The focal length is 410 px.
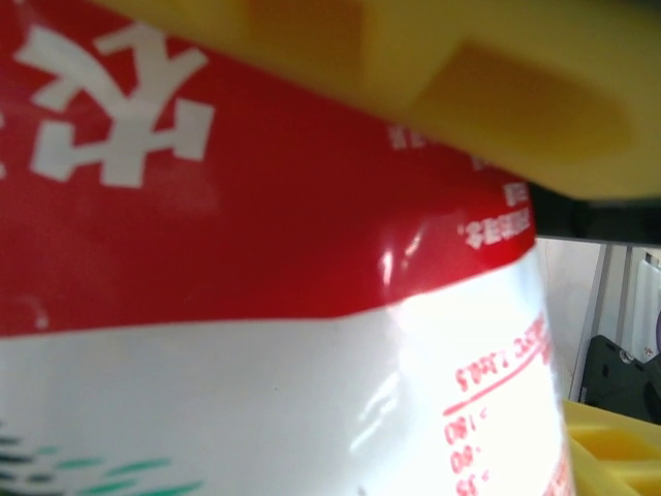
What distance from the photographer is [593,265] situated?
19.65 inches

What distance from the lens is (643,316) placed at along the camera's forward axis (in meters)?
0.476

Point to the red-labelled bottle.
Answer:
(259, 259)

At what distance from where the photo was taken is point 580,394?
381mm

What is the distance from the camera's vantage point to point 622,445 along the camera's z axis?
6.9cm

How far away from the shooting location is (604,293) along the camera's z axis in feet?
1.559

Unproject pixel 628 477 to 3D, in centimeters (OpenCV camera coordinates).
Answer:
(4.1, 3.2, 5.6)

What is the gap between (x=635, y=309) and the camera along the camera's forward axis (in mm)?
479

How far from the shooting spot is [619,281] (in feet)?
1.631

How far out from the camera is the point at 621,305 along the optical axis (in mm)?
474
